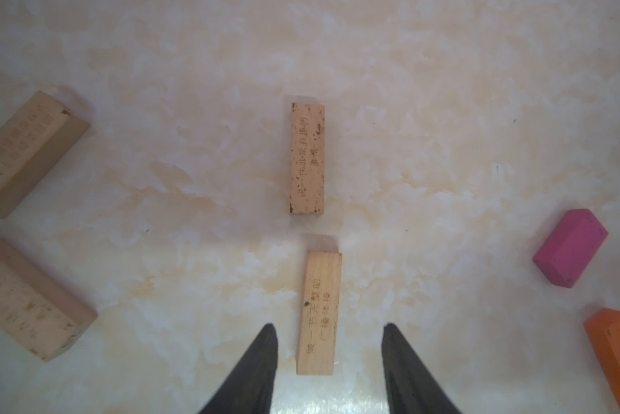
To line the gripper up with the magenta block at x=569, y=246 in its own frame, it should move 19.5 centimetres right and 3.0 centimetres down.
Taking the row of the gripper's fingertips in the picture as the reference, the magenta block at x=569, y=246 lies above it.
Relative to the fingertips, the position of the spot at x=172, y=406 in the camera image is lower.
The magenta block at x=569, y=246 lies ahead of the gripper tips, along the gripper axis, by 9.3 centimetres.
